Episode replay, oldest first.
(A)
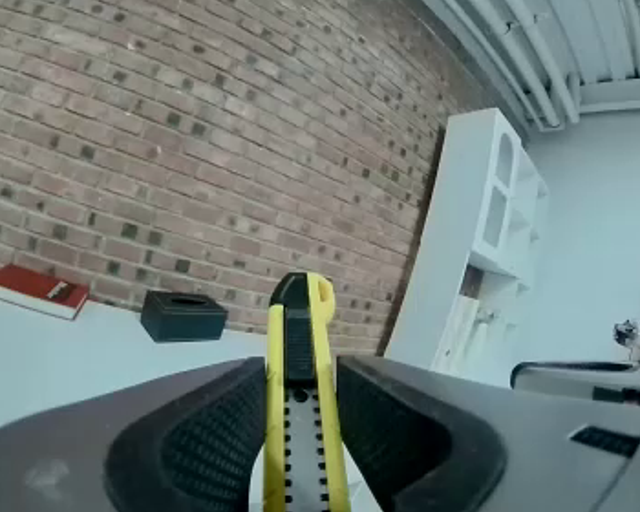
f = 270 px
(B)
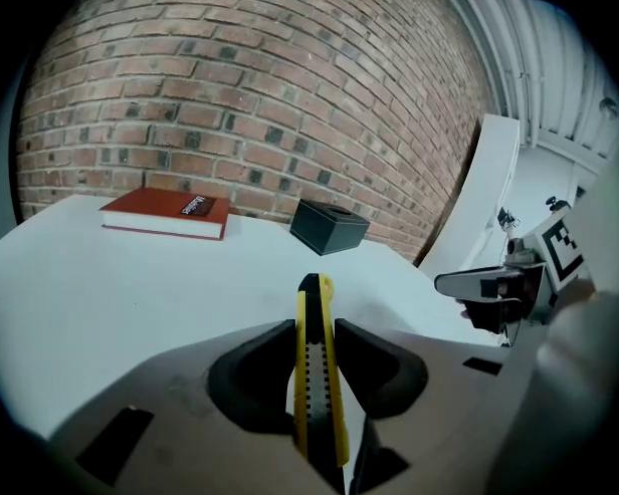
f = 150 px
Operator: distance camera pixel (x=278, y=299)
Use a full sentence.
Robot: The camera sees pixel (x=278, y=299) at a depth of 0.191m.
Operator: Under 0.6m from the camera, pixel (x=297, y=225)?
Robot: yes
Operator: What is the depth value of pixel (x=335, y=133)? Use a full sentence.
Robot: In this image, the depth of pixel (x=335, y=133) is roughly 0.369m.
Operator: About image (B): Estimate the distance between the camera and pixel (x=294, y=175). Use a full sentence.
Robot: The scene depth at pixel (x=294, y=175) is 0.398m.
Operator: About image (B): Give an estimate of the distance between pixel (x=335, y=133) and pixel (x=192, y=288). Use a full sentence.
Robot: Measured in 3D, the distance from pixel (x=335, y=133) to pixel (x=192, y=288) is 0.485m.
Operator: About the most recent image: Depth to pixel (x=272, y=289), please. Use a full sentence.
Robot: The z-distance from the camera to pixel (x=272, y=289) is 0.203m.
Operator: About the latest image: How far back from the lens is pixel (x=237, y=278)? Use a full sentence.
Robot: From where the picture was taken, pixel (x=237, y=278) is about 0.196m away.
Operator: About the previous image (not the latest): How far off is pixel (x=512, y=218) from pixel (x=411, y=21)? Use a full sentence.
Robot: The actual distance between pixel (x=411, y=21) and pixel (x=512, y=218) is close to 1.159m.
